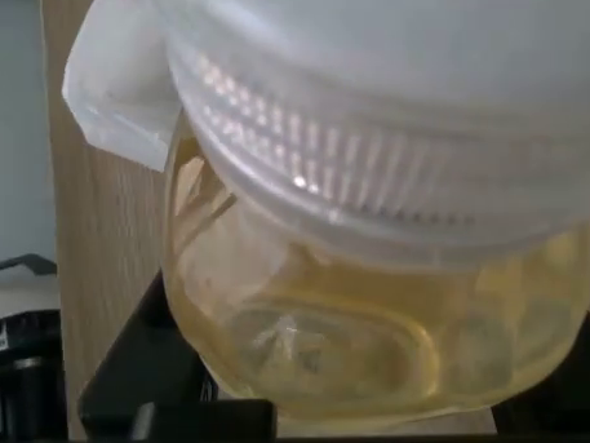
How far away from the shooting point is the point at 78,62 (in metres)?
0.337

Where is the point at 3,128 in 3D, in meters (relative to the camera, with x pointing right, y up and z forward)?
(-0.902, 0.288, 1.312)

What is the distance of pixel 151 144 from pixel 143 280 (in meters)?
0.113

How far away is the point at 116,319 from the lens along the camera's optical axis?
33.1cm

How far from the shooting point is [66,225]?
362 mm

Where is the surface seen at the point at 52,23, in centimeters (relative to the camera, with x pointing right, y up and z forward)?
(-26.3, 21.5, 45.9)

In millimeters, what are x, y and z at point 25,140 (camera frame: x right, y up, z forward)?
(-830, 251, 1305)

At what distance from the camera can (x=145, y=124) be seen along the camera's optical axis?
1.118 feet

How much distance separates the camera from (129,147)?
14.26 inches

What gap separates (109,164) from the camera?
1.288ft

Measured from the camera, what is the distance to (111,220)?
1.209ft

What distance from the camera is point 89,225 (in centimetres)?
36.5

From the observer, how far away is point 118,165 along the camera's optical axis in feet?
1.290
